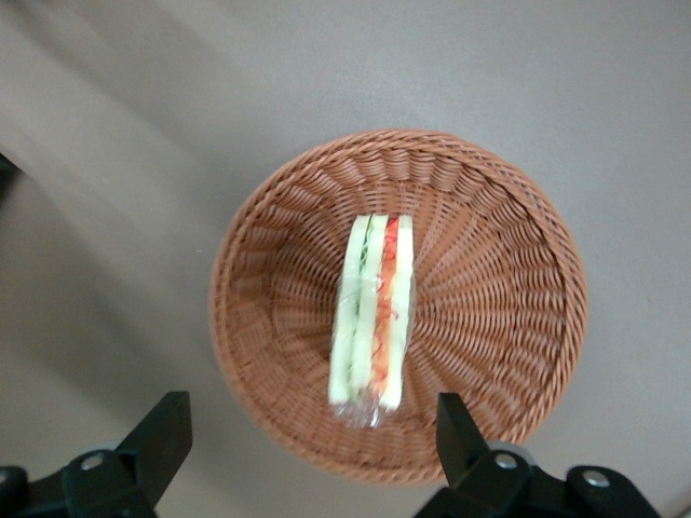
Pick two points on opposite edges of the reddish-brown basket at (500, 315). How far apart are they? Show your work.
True size ≈ 28.9 cm
Opposite edges: (228, 381), (564, 226)
Size in pixels = √((564 − 228)² + (381 − 226)²) = 370 px
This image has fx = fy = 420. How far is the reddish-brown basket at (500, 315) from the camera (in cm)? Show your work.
Distance from the camera = focal length × true size / size in pixels = 420 × 28.9 / 370 = 32.8 cm
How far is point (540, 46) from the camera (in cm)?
32.9
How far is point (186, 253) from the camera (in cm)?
38.4
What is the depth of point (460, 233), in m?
0.350
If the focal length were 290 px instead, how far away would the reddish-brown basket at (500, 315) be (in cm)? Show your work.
Distance from the camera = focal length × true size / size in pixels = 290 × 28.9 / 370 = 22.7 cm
